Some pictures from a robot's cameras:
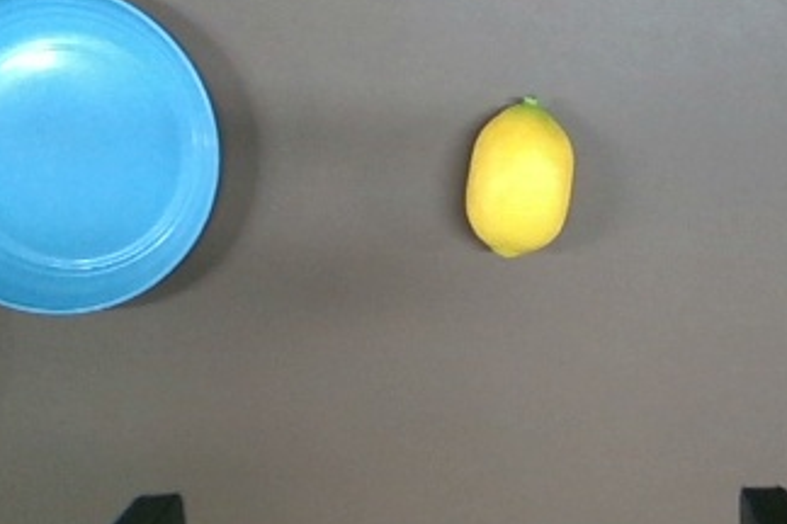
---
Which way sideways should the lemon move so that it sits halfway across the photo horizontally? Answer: left
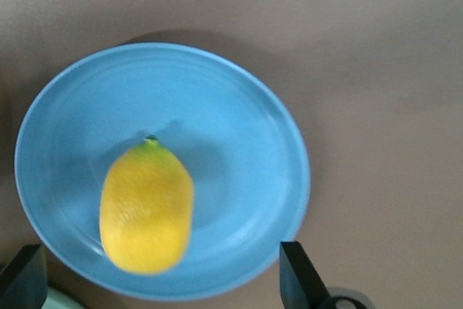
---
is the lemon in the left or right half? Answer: left
